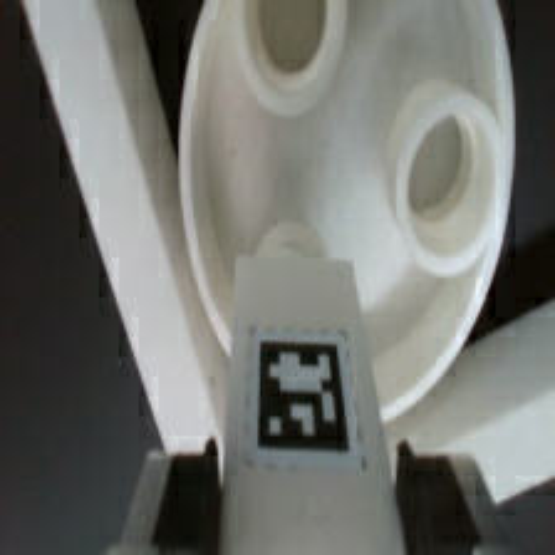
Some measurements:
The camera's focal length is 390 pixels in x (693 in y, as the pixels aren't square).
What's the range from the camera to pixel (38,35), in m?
0.113 m
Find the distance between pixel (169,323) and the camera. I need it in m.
0.134 m
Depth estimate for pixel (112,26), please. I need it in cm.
12.1 cm
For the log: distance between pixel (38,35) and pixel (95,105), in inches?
0.7 in
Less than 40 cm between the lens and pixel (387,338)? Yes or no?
yes
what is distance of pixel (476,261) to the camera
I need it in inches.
5.1 in
